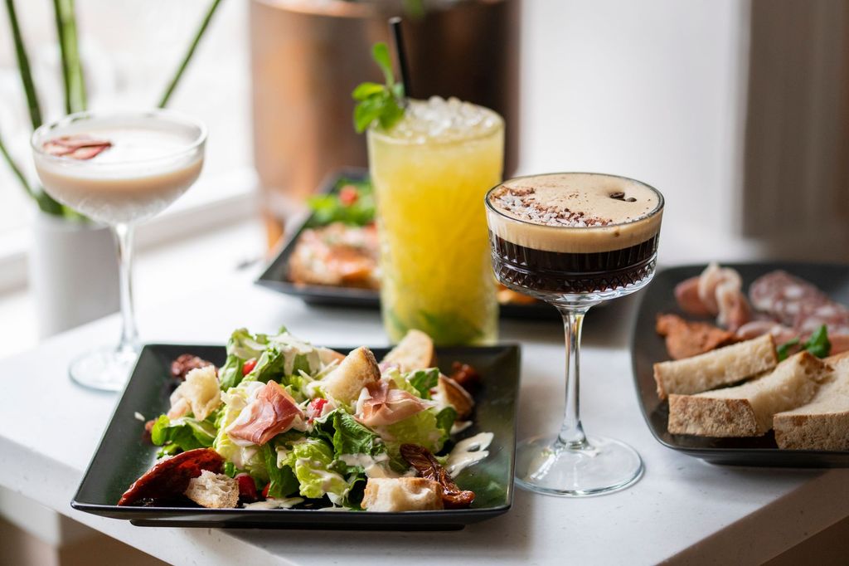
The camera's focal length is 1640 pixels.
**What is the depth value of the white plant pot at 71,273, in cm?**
123

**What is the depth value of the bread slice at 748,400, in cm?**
87

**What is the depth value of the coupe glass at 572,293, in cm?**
83

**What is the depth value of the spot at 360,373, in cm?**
86

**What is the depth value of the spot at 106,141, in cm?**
100

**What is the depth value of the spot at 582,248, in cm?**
81

